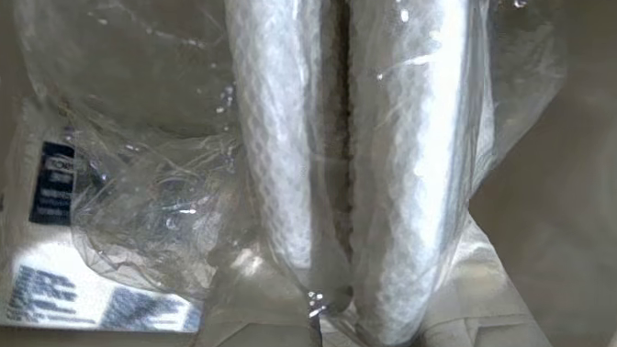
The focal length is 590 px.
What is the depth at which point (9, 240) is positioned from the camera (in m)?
0.26

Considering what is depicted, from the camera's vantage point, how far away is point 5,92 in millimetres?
261

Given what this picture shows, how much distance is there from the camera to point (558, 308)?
30.9 cm

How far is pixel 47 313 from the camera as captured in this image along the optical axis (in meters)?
0.27

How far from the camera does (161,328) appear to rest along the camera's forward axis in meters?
0.30

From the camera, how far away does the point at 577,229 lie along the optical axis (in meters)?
0.31

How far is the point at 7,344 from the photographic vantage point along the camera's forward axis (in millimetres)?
275
